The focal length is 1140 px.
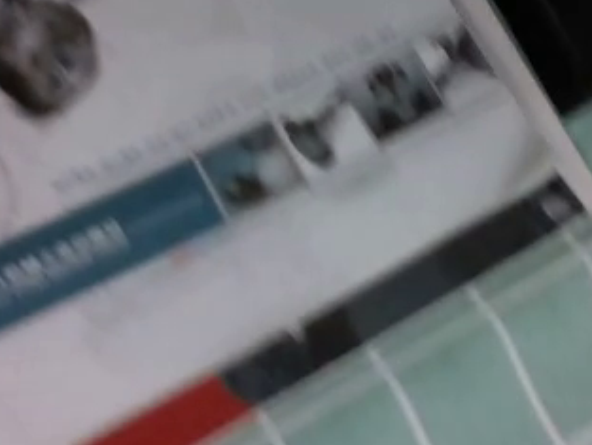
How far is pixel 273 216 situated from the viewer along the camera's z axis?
32.5 centimetres

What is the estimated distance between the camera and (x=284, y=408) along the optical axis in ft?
1.085

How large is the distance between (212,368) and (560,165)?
128 millimetres

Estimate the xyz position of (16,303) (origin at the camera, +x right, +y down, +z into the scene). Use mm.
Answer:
(-72, 21, 296)

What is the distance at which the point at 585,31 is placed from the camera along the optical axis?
0.337 metres

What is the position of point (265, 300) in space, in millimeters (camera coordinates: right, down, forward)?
(-8, 22, 318)

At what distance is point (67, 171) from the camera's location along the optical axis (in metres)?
0.309

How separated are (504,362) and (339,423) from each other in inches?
2.28

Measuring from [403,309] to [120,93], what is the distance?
10.3 cm

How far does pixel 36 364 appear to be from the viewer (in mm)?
294

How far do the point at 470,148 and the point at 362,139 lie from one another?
0.035 m

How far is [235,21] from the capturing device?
33.6 centimetres

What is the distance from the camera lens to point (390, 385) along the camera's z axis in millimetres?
341

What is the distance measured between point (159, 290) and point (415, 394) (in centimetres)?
8.6

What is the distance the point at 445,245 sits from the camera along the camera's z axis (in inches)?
13.37

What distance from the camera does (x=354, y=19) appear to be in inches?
13.68

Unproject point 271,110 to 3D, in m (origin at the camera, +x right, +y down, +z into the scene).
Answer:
(-0.007, -0.033, 0.332)

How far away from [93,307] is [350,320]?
7.4 cm
